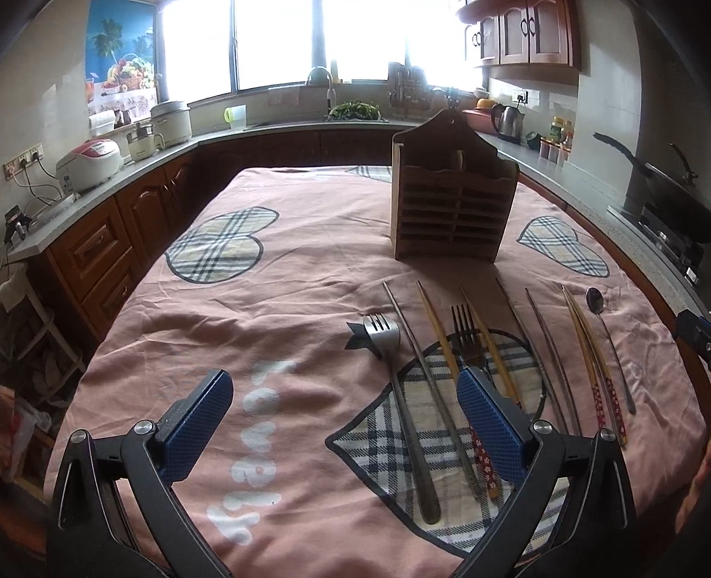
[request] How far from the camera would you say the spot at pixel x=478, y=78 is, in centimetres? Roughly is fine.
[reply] Roughly 147 cm from the viewpoint.
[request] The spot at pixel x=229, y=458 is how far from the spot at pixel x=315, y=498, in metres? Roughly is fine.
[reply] Approximately 0.07 m.
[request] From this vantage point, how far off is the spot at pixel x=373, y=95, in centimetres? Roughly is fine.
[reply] Looks like 152 cm.
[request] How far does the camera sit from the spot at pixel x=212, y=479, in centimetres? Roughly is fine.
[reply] Close to 14 cm.
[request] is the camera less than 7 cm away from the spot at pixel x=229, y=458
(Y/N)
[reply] N
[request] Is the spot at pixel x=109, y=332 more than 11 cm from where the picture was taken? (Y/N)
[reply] Y
